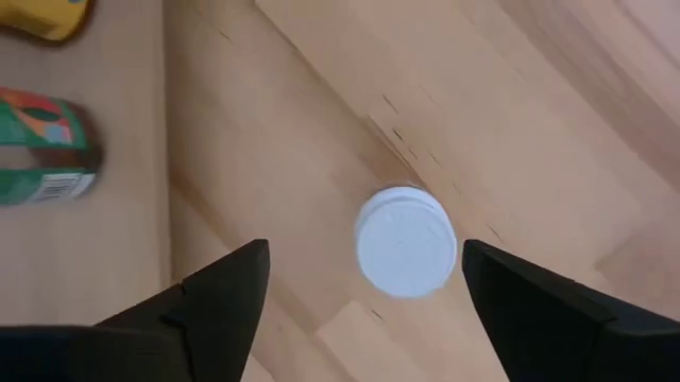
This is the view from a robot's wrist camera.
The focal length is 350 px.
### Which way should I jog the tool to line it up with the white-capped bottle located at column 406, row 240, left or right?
Right.

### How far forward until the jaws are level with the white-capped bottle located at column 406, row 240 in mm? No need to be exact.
About 35 millimeters.

